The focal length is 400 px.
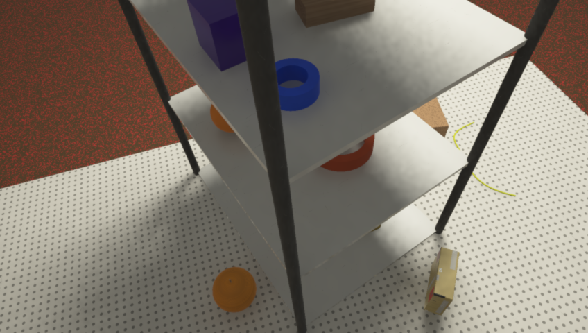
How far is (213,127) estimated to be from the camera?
658mm

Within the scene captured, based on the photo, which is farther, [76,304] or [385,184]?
[76,304]

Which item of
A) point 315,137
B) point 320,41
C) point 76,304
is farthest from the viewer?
point 76,304

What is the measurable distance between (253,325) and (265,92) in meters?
0.544

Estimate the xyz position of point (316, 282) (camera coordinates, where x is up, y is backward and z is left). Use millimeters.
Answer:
(-203, -712, -40)

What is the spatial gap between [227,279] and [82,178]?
17.78 inches

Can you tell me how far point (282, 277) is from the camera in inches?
28.37

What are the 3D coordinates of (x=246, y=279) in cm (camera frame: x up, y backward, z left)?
(-18.7, -66.6, 7.8)

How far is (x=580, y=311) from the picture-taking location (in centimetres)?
66.3

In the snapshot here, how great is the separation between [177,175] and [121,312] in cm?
29.5

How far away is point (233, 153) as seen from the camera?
624 millimetres

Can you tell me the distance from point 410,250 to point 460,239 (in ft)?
0.321

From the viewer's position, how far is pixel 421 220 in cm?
77.2

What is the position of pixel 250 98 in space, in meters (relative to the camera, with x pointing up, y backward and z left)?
(0.065, -0.389, 0.042)

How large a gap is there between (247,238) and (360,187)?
29.0cm

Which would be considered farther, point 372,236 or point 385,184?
point 372,236

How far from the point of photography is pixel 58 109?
2403mm

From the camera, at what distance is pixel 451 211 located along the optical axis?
27.23 inches

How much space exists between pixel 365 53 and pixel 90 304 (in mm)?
641

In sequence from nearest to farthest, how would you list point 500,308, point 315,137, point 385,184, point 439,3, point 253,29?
point 253,29 → point 315,137 → point 439,3 → point 385,184 → point 500,308

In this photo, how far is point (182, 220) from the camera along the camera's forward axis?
81.1 cm

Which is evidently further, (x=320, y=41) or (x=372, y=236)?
(x=372, y=236)

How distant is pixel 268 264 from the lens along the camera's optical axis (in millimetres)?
736
